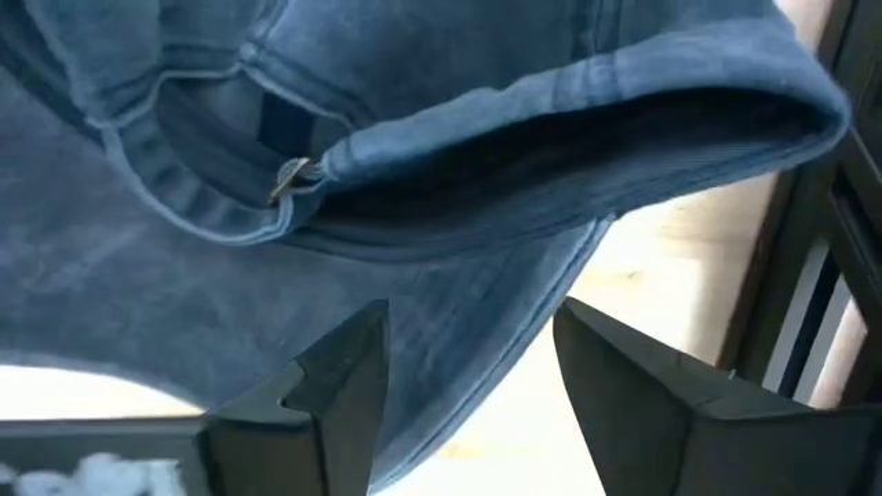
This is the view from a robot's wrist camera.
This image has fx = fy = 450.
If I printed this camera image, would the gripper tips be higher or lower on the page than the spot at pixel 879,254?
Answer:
Lower
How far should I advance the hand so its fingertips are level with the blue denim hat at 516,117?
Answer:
0.008 m
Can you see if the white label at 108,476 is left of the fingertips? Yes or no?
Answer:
Yes
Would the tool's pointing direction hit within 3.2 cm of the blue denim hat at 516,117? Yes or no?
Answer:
No
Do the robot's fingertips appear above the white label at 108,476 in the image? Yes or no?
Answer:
Yes
